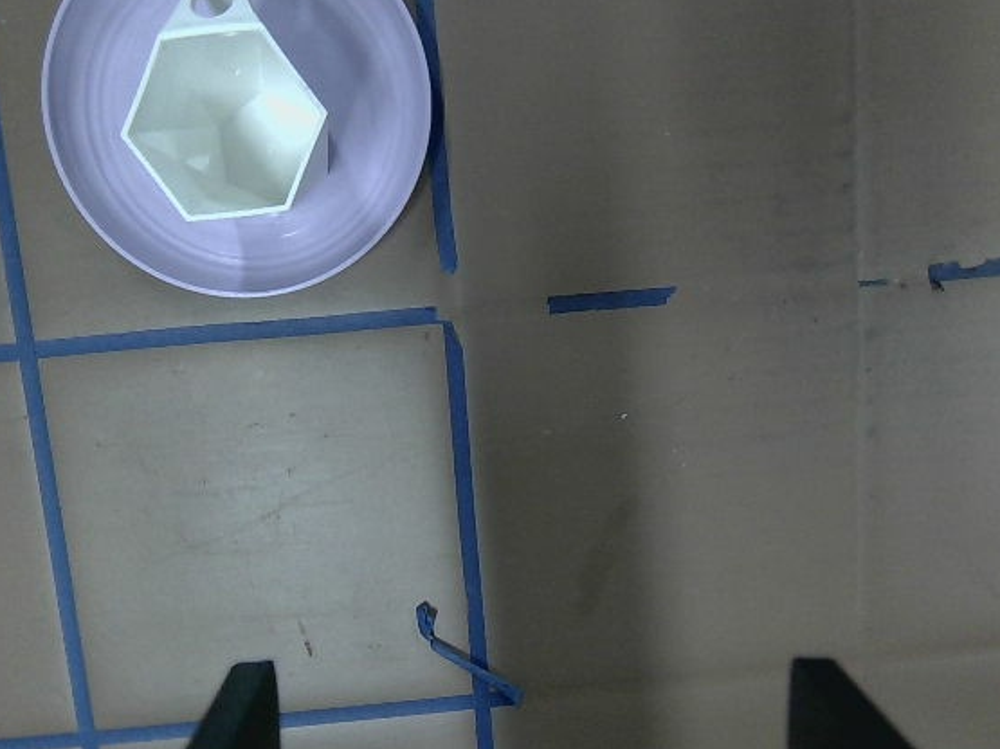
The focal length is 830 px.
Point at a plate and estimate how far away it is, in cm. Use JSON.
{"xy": [372, 207], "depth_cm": 45.6}
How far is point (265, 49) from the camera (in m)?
0.430
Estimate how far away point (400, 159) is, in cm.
45.1
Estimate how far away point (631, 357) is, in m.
0.486
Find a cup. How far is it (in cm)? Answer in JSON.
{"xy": [226, 123], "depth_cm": 44.8}
